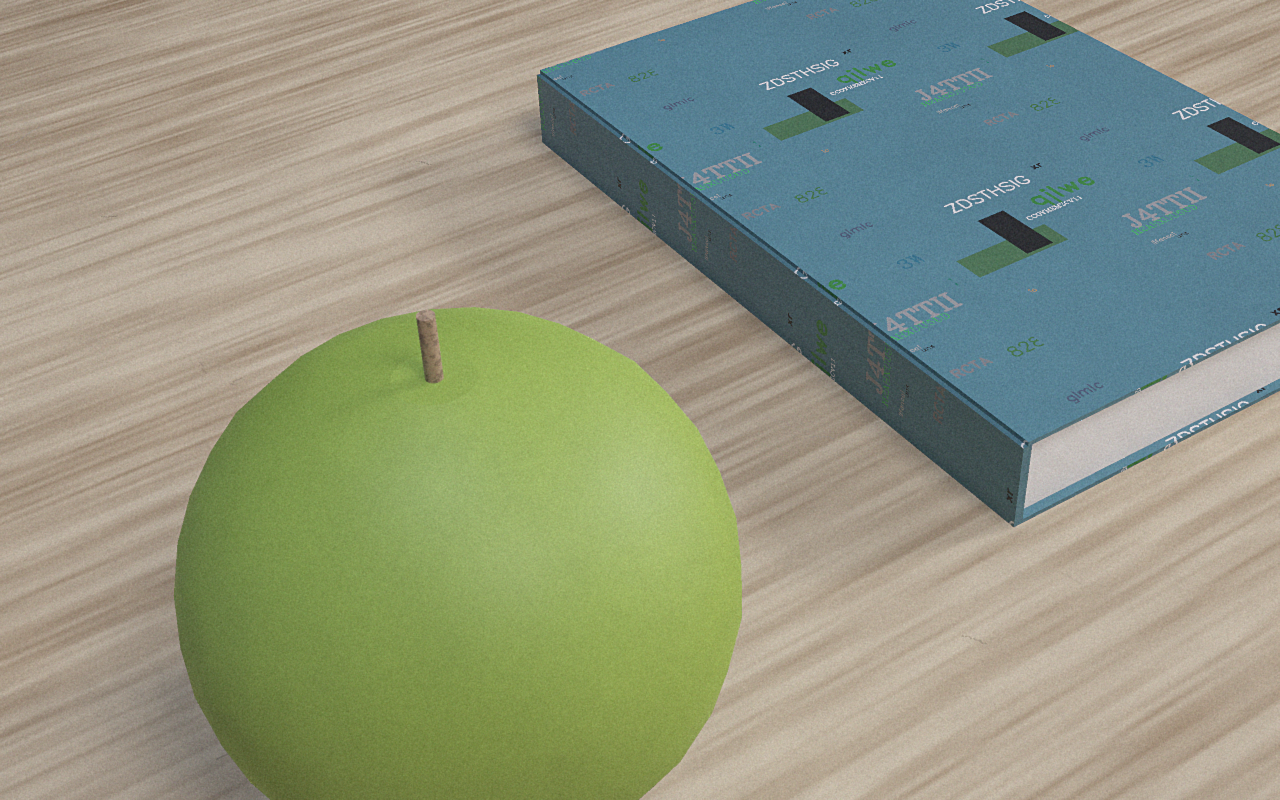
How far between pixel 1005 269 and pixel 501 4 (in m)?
0.203

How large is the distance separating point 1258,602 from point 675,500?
122 mm

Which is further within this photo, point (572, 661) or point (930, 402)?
point (930, 402)

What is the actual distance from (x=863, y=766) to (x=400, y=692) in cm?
8.9

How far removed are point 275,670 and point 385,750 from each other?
17mm

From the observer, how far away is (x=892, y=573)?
0.305 m

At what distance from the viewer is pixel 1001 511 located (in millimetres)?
315

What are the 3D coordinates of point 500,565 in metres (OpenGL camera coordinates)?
(-0.017, -0.021, -0.215)

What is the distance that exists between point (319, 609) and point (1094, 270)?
18.7 centimetres

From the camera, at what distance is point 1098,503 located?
31.7 centimetres

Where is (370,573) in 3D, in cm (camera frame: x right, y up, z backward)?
(-3.3, -2.1, -21.5)

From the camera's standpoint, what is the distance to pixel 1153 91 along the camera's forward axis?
15.62 inches

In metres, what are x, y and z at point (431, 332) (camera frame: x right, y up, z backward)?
(-0.027, 0.009, -0.225)

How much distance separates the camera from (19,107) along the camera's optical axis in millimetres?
453

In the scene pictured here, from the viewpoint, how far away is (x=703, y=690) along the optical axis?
9.36 inches

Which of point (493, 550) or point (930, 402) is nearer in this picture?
point (493, 550)

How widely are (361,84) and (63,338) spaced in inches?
4.75

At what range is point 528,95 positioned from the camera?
17.62 inches

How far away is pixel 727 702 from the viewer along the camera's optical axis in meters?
0.283

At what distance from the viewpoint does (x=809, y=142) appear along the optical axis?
38.5cm

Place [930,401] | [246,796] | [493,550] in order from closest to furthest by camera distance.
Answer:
[493,550] < [246,796] < [930,401]

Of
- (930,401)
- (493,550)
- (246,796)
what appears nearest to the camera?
(493,550)

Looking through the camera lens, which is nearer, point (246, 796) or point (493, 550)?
point (493, 550)
